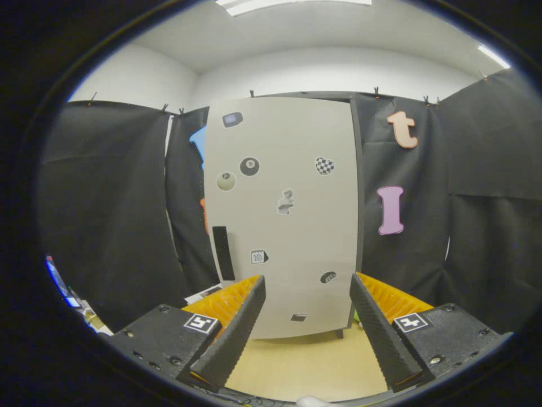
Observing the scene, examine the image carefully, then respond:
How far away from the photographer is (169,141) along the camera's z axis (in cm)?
98.0

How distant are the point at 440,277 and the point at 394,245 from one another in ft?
1.54

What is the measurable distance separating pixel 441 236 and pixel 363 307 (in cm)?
104.8

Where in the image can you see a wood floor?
(303, 362)

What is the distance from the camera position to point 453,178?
0.62 metres

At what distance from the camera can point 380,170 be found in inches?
30.01

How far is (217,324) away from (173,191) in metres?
1.09

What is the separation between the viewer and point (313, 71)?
3.185 ft

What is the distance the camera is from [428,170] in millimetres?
687

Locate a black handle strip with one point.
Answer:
(223, 254)

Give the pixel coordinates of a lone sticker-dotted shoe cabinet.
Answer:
[283, 215]

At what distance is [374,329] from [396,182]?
89.9 cm

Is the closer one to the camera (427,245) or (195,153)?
(427,245)

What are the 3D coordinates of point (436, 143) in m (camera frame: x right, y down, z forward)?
(0.917, -0.411, 0.655)

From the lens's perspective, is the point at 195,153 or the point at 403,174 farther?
the point at 195,153

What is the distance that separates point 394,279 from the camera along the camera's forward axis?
2.466 feet

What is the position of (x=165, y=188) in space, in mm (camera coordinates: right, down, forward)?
(-667, -107, 995)

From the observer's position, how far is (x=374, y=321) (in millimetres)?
72

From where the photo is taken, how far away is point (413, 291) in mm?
696
